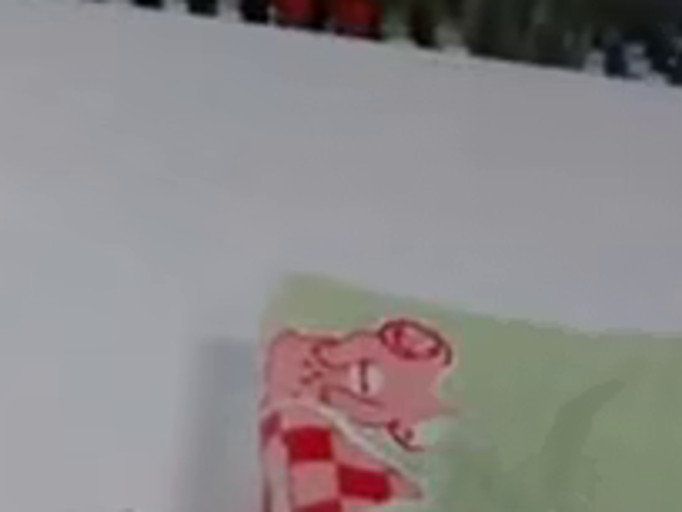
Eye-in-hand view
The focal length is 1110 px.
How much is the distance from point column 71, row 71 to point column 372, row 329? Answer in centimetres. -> 22.6 cm
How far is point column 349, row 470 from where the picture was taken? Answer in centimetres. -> 25.8 cm
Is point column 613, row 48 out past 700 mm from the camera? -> yep
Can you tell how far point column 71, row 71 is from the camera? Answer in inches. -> 18.7 in
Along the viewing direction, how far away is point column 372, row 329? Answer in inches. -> 12.4 in
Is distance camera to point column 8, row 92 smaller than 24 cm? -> nope
